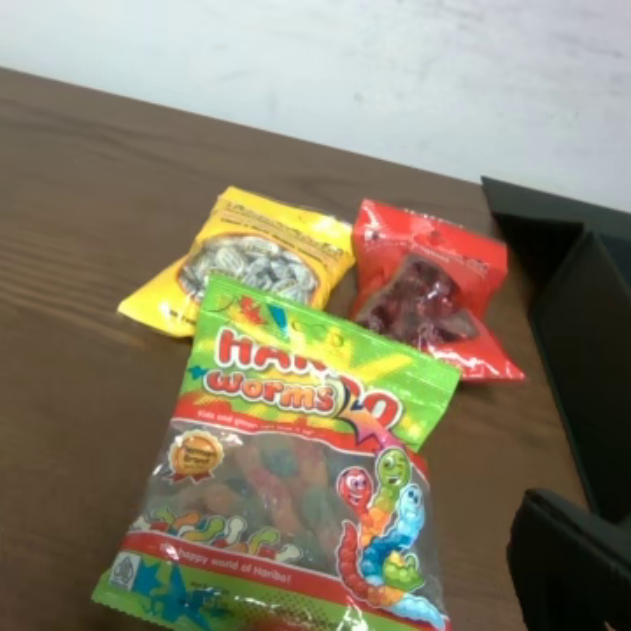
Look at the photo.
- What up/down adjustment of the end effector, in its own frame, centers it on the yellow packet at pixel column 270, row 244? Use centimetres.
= down: 4.9
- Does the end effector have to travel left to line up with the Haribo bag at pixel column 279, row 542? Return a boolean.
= false
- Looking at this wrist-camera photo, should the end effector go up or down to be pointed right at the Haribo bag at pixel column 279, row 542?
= down
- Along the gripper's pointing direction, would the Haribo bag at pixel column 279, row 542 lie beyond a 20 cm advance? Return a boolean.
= false
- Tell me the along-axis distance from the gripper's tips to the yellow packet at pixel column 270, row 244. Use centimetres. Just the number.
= 28.3
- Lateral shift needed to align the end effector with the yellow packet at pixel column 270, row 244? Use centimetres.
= right: 1.6
